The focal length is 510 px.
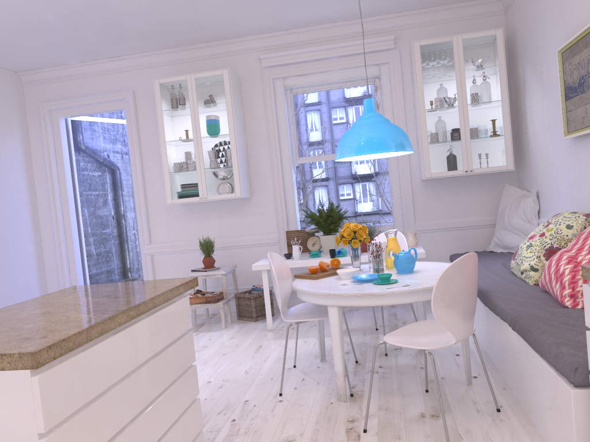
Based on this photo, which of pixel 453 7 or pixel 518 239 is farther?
pixel 453 7

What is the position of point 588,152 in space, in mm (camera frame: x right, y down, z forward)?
(1919, -446, 3339)

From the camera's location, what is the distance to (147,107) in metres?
5.71

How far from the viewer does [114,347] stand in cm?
167

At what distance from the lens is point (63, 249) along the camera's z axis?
598 cm

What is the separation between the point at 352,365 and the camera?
11.4 ft

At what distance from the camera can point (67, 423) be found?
1.41 metres

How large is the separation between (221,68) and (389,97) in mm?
1835

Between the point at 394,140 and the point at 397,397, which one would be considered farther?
the point at 394,140

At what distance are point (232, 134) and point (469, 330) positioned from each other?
342cm

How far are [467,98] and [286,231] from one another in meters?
2.15

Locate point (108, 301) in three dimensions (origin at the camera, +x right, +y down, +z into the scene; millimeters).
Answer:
(-725, 312, 1982)

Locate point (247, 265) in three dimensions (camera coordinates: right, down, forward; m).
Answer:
(-0.52, 0.49, 5.62)

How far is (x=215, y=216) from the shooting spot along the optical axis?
565 cm

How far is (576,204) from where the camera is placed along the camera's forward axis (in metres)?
3.63

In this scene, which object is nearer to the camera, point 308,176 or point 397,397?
point 397,397

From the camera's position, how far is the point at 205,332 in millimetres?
4798

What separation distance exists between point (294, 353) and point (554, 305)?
1.91 metres

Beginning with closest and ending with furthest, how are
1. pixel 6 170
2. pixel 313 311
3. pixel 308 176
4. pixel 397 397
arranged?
pixel 397 397 → pixel 313 311 → pixel 6 170 → pixel 308 176

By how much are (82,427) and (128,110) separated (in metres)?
4.89

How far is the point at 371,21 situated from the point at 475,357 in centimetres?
349

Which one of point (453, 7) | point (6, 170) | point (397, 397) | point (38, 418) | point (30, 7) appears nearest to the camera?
point (38, 418)

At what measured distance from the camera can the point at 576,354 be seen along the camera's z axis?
74.9 inches
